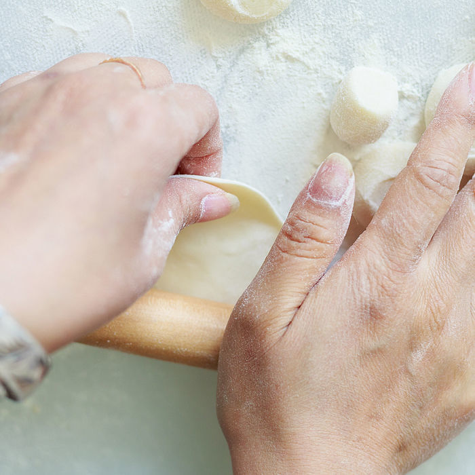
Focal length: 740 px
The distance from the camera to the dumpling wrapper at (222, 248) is 25.8 centimeters.
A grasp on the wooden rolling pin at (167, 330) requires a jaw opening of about 2.3 centimeters.
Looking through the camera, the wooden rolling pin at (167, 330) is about 24.7 centimeters away.
